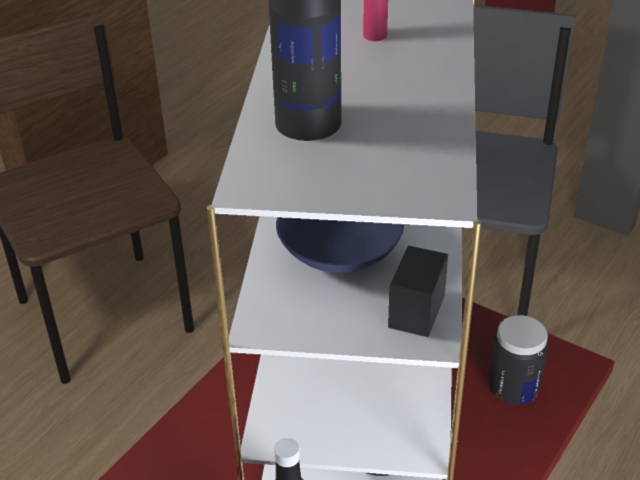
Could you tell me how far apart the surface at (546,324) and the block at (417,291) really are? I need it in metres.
1.88
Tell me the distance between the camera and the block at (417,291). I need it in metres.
1.11
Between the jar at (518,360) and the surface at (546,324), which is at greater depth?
surface at (546,324)
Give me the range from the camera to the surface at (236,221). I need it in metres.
3.30
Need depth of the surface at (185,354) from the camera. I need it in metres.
2.83
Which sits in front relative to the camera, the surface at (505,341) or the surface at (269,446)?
surface at (269,446)
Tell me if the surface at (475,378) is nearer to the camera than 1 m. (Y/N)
N.
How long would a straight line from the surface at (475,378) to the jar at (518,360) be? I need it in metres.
0.13
